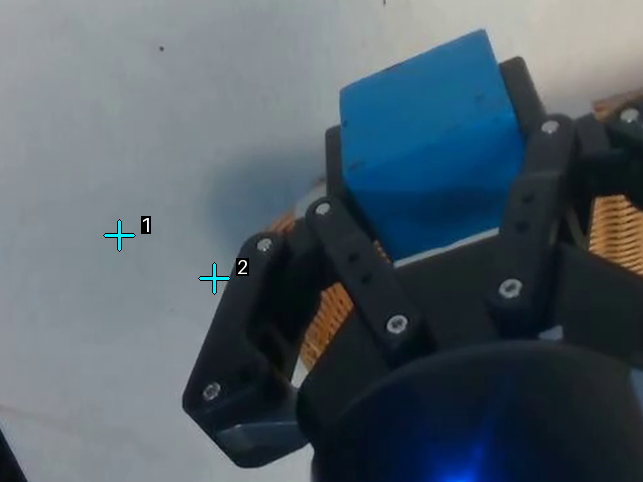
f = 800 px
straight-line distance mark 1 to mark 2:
6.4 centimetres.
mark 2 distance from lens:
51.4 centimetres.
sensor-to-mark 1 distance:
49.2 centimetres.
